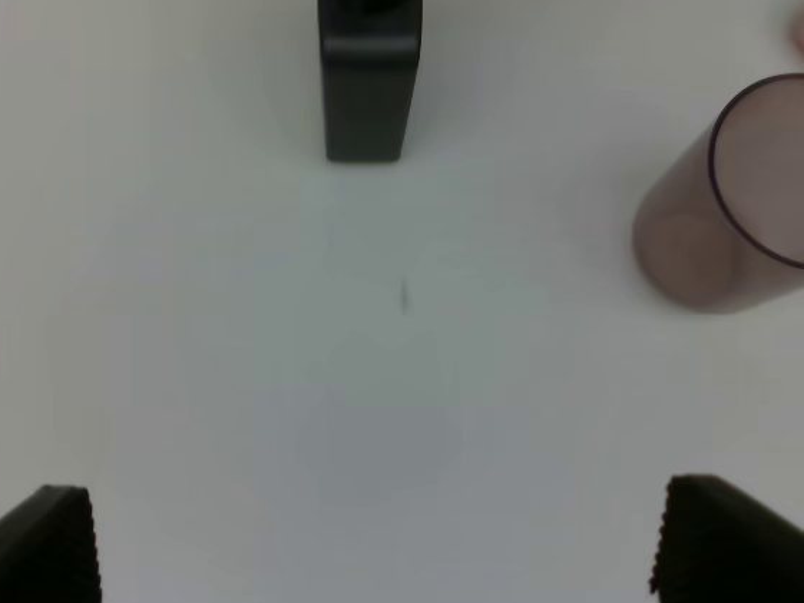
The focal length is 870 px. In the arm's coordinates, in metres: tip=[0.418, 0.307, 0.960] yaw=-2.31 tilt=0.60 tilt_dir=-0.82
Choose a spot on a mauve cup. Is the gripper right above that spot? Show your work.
Mauve cup: at (720, 227)
Going straight down, the gripper lands at: (330, 483)
Gap right in the picture ≈ 0.126 m
Gap up in the picture ≈ 0.084 m
Picture right, in the arm's axes = (cos(yaw), sin(yaw)) = (cos(-2.31), sin(-2.31)) = (-0.674, -0.739)
Picture up, in the arm's axes = (-sin(yaw), cos(yaw)) = (0.739, -0.674)
Move = gap right × picture right + gap up × picture up = 0.126 × (-0.674, -0.739) + 0.084 × (0.739, -0.674) = (-0.023, -0.150) m
Goal = tip + move = (0.418, 0.307) + (-0.023, -0.150) = (0.395, 0.157) m
Length of the move = √((-0.023)² + (-0.150)²) = 0.152 m
Lined up (within 0.02 m)? 0.152 ≥ 0.02, so no
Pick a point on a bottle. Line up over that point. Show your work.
Bottle: at (369, 2)
Going straight down, the gripper lands at: (330, 483)
Gap right in the picture ≈ 0.010 m
Gap up in the picture ≈ 0.154 m
Picture right, in the arm's axes = (cos(yaw), sin(yaw)) = (cos(-2.31), sin(-2.31)) = (-0.674, -0.739)
Picture up, in the arm's axes = (-sin(yaw), cos(yaw)) = (0.739, -0.674)
Move = gap right × picture right + gap up × picture up = 0.010 × (-0.674, -0.739) + 0.154 × (0.739, -0.674) = (0.107, -0.111) m
Goal = tip + move = (0.418, 0.307) + (0.107, -0.111) = (0.525, 0.196) m
Length of the move = √(0.107² + (-0.111)²) = 0.154 m
Already lined up (within 0.02 m)? 0.154 ≥ 0.02, so no
